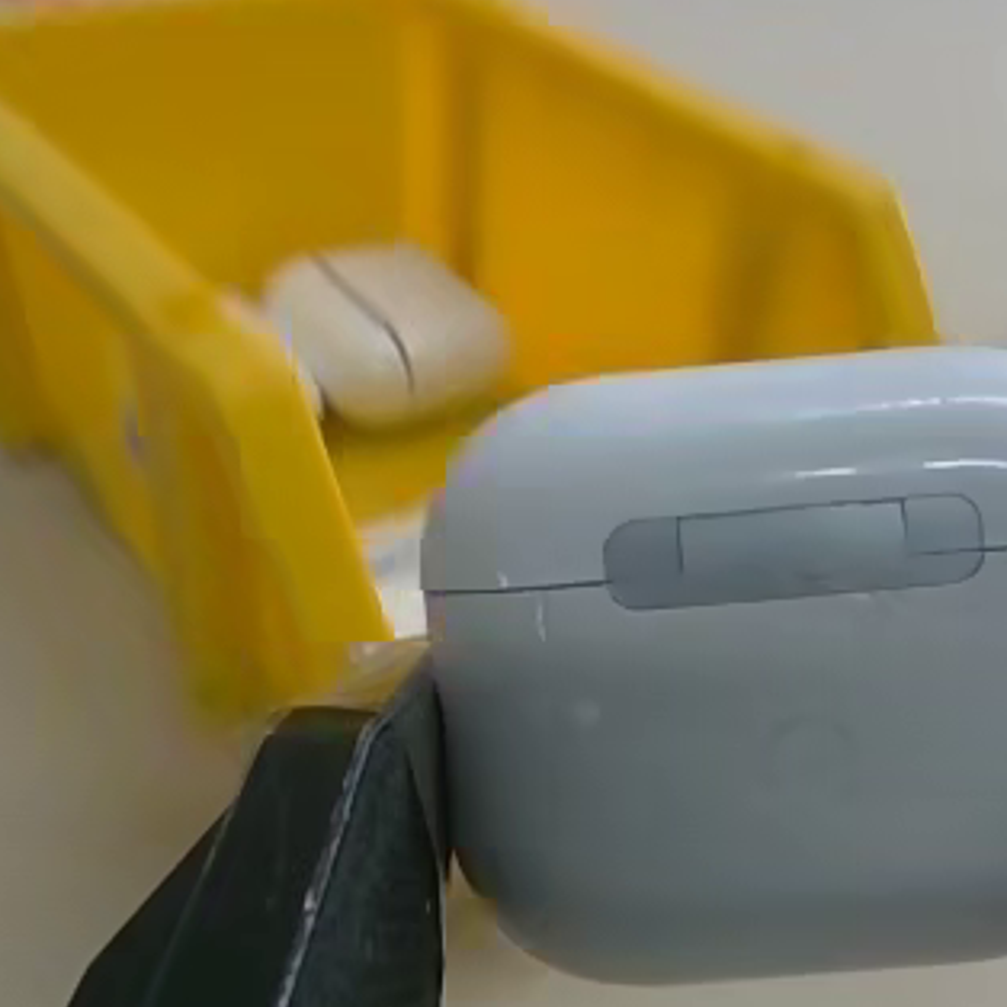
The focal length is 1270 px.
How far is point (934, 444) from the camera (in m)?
0.085
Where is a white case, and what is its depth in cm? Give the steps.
Location: (796, 655)
Edges: (767, 363), (821, 966)
Span in the image = √((821 - 767)² + (966 - 363)²) = 605 px
True span ≈ 4.3 cm
Depth = focal length · true span / span in the image = 1270 · 4.3 / 605 = 9.0 cm
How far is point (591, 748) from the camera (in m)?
0.087
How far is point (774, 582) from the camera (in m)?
0.084
